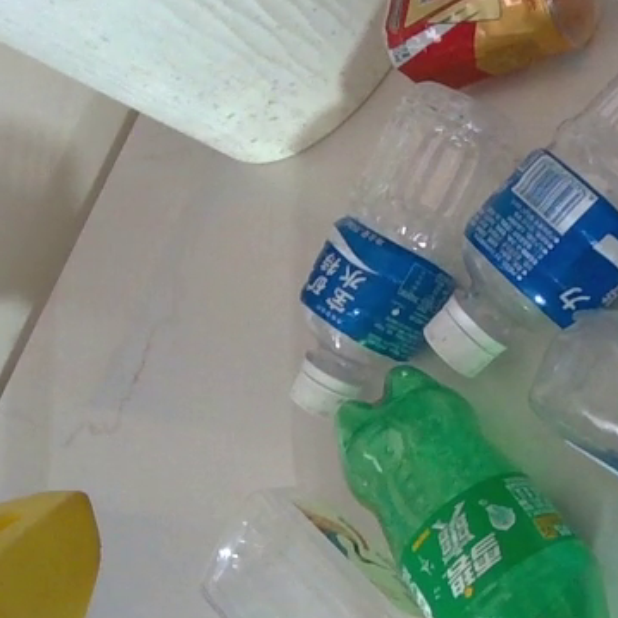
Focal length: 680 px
Suppose the photo is turned upside down. Does the red-brown labelled bottle near (513,2) end up nearer the top than the green bottle near (486,543)?
Answer: no
If a conveyor moved the red-brown labelled bottle near (513,2) sideways until it reached the gripper, would it carry the red-brown labelled bottle near (513,2) right or left in the camera image?
Answer: left
After rotating the image 180 degrees, would the green bottle near (486,543) be shown higher than the red-brown labelled bottle near (513,2)?
Answer: yes
